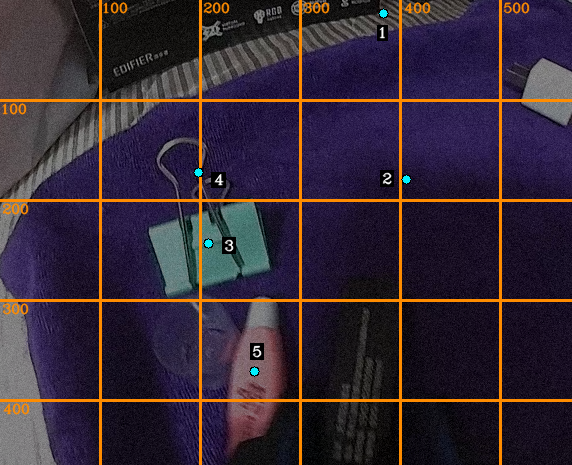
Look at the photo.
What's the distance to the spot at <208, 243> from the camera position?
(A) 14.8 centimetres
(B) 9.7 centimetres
A
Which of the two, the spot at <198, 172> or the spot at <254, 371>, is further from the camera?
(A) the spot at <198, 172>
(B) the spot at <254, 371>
A
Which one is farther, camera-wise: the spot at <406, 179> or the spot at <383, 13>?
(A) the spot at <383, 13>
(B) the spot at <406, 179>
A
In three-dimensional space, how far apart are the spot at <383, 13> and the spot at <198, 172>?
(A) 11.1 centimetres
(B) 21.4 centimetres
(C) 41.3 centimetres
B
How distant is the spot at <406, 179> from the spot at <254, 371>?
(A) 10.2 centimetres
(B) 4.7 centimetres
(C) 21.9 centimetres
A
